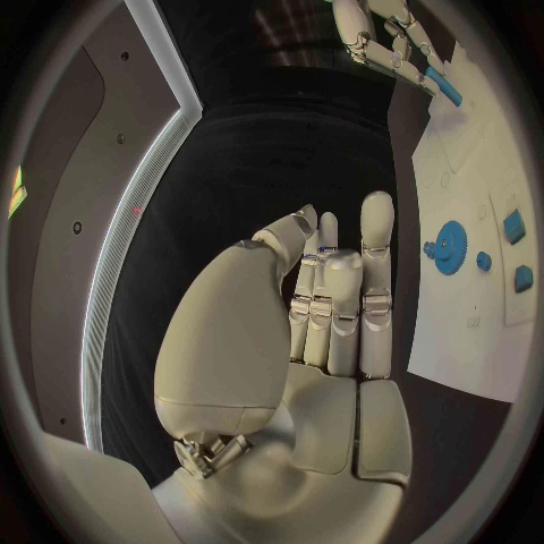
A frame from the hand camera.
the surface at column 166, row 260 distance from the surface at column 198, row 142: 86.9 centimetres
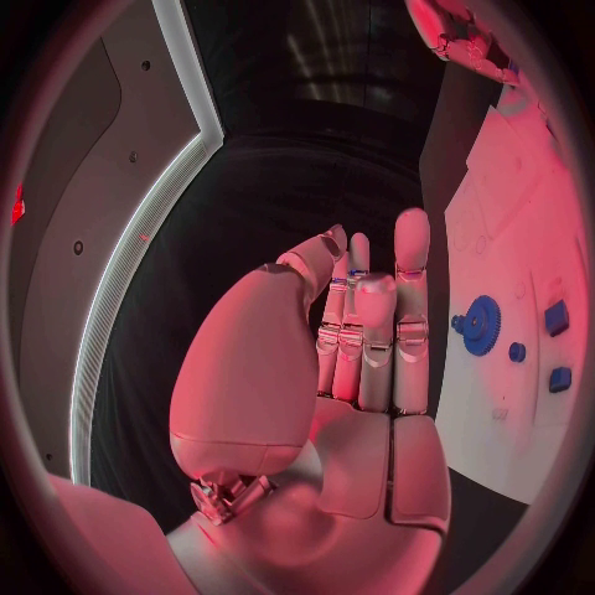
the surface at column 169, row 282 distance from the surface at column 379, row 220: 111.4 centimetres
